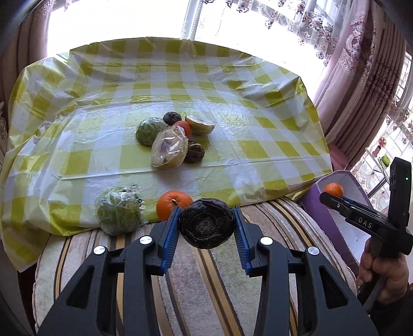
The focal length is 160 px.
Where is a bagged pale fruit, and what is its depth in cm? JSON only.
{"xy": [169, 149], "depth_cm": 21.3}
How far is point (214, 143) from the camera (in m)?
0.30
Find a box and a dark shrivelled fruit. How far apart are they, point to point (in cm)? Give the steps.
Box: pixel (313, 201), depth ≈ 28.7 cm
Dark shrivelled fruit: pixel (206, 222), depth ≈ 10.3 cm
Difference in the image plane ≈ 23.1 cm
Depth difference = 28.7 − 10.3 = 18.4 cm
Distance = √(difference in the image plane² + depth difference²) = √(23.1² + 18.4²) = 29.5 cm
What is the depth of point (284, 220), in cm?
21.1
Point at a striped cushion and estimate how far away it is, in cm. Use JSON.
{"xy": [206, 284], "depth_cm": 11.9}
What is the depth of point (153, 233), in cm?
8.4
